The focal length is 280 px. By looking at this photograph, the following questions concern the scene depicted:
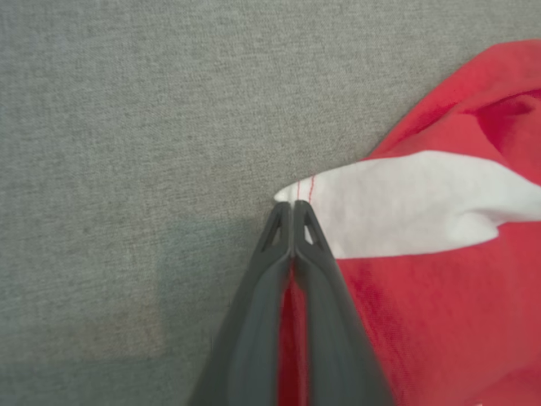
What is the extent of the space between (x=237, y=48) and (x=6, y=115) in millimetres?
96

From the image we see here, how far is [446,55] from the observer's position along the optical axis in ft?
0.450

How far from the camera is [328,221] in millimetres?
103

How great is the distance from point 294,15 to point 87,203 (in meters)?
0.124

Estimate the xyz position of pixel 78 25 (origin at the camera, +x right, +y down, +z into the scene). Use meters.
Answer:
(-0.081, -0.075, 0.113)

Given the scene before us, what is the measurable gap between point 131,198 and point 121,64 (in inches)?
2.24

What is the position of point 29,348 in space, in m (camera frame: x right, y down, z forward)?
(-0.086, 0.052, 0.099)

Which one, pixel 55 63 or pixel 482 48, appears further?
pixel 482 48

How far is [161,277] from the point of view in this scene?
10.6cm

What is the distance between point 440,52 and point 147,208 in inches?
6.42

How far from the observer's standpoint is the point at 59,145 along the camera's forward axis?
10.6 cm

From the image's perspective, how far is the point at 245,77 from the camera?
4.72 inches

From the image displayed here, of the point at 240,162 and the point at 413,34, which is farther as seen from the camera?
the point at 413,34

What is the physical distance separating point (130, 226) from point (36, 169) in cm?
4.2

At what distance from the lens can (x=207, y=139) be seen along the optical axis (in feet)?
0.375

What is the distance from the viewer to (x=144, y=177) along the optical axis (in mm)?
109

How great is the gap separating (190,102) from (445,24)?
0.144 m

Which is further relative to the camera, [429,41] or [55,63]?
[429,41]

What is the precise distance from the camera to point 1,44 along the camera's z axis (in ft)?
0.355

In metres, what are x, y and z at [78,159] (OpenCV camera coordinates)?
(-0.074, -0.017, 0.107)

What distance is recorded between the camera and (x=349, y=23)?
0.132 metres
